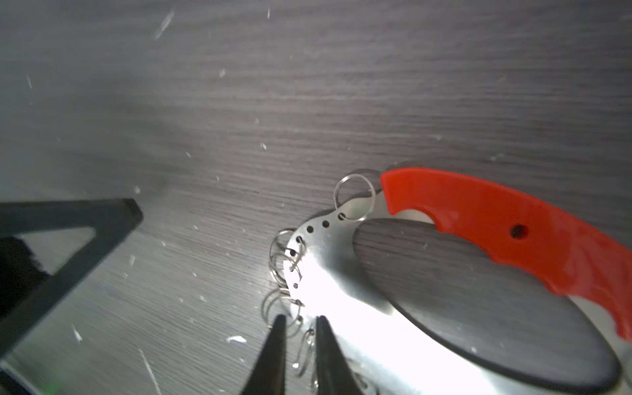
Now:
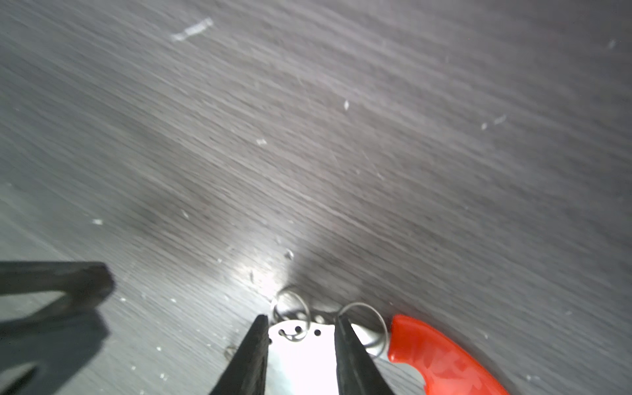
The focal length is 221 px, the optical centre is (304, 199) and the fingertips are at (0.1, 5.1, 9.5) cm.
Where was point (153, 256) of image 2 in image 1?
[176, 198]
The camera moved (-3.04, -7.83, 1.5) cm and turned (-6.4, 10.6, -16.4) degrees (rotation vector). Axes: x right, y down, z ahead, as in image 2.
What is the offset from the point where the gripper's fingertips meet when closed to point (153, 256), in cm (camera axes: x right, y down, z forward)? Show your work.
In image 1: (176, 198)
Lens distortion: small
With the camera's turn undone = (176, 198) rotated by (6.4, -10.6, 16.4) degrees = (122, 123)
Parallax in y = 123 - 256 = -133 px
Pixels from centre = 123 - 199 = -76 px
Depth = (focal length × move down - pixels from centre × move ahead) / parallax = (221 × (-7.83) - (-76) × 1.5) / (-133) = (-1730.43 - (-114)) / (-133) = -1616.43 / (-133) = 12.2 cm
Right of the camera ≈ -8.3 cm
Down from the camera ≈ 2.9 cm
From the fingertips = (right, down, depth) - fingertips = (-8.3, 2.9, 12.2) - (0.1, 5.1, 9.5) = (-8.4, -2.2, 2.7) cm
Between the fingers? no
